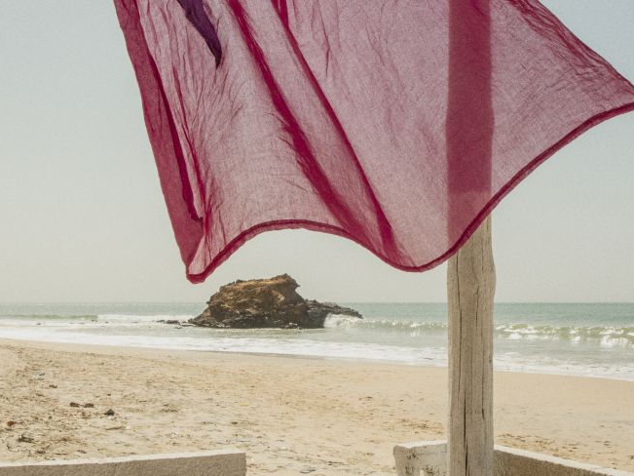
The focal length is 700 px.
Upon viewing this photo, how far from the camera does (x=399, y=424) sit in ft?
30.9

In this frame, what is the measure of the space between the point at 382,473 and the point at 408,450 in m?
3.17

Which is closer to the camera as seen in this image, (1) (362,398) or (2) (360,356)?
(1) (362,398)

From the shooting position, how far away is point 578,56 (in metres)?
1.49

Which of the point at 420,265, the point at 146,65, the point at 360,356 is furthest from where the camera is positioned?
the point at 360,356

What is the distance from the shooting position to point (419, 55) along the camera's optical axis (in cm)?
158

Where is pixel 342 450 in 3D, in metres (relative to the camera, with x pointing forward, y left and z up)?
(7.45, -0.27, -2.25)

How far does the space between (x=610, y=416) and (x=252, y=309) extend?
1329 inches

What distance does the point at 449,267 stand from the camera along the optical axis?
2708 mm

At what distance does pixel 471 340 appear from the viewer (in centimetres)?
266

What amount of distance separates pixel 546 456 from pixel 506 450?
211 millimetres

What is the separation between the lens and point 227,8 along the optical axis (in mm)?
1647

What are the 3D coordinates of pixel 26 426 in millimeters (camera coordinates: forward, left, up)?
(7043, 2915, -1893)

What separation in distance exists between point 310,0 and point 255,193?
0.48 metres

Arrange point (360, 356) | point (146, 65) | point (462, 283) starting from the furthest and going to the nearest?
point (360, 356) > point (462, 283) > point (146, 65)

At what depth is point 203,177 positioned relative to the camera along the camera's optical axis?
165cm

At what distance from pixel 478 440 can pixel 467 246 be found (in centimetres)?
77

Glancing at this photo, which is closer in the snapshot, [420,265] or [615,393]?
[420,265]

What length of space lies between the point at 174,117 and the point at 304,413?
8.63 meters

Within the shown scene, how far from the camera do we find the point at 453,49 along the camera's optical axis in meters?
1.56

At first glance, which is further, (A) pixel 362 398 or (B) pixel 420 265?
(A) pixel 362 398

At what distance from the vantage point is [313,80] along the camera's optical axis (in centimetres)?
162

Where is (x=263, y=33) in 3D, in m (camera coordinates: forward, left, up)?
(1.64, 0.13, 0.48)
